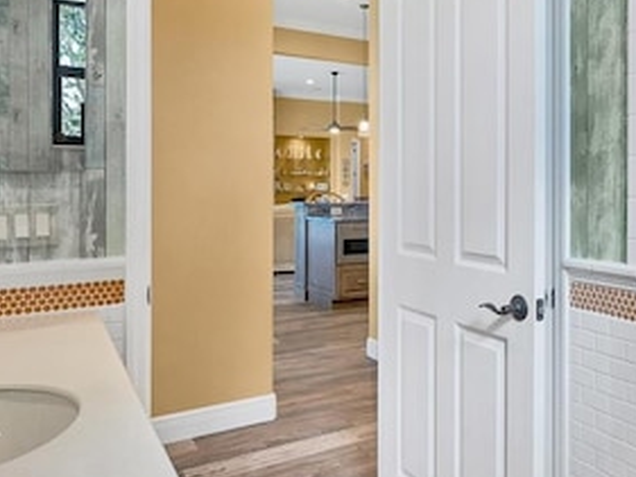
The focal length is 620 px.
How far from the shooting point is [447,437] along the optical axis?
1.91 meters

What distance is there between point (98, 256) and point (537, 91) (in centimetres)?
132

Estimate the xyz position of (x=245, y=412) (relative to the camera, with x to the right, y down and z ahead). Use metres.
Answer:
(-0.32, 0.87, 3.38)

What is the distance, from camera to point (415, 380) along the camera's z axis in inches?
81.3

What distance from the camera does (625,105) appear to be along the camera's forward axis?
1.40m

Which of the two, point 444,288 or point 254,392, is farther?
point 254,392

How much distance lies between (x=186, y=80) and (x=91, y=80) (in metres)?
1.30

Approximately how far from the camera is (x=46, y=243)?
6.41 feet

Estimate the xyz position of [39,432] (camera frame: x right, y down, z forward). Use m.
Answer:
(-0.46, 0.34, 1.28)

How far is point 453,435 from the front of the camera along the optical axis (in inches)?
73.6

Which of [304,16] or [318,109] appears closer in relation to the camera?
[304,16]

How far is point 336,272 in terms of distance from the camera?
634cm

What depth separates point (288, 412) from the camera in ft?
11.6

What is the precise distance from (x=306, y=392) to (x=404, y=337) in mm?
1826

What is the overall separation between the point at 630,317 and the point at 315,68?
8.11 m

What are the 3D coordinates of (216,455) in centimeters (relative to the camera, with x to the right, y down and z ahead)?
(-41, 97, 307)

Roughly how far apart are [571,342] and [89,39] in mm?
1597

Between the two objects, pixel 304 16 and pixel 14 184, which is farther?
pixel 304 16

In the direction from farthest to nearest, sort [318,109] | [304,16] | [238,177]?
1. [318,109]
2. [304,16]
3. [238,177]

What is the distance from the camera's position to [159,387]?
3.24m

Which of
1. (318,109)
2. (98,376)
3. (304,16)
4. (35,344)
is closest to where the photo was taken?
(98,376)

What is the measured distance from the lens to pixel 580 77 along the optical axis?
1546mm

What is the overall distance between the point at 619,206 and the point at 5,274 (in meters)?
1.62
